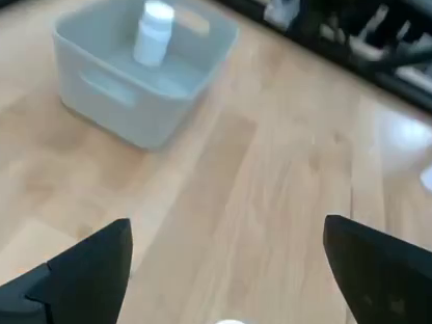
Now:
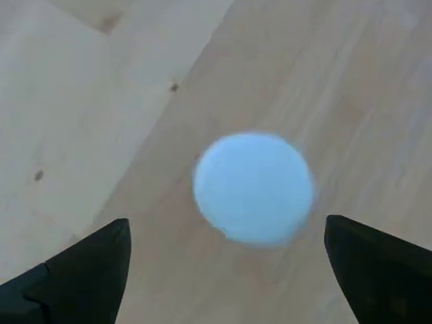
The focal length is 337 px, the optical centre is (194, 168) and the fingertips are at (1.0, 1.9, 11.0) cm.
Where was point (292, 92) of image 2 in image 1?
[204, 276]
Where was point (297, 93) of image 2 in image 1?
[207, 276]
